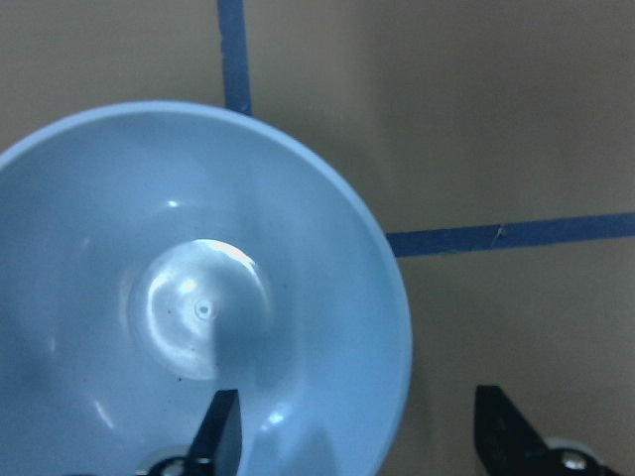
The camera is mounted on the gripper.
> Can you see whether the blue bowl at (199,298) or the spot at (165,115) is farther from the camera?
the blue bowl at (199,298)
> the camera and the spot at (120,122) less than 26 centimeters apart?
yes
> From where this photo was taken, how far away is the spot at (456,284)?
18.6 centimeters
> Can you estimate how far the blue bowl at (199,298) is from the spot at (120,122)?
7.5 centimeters
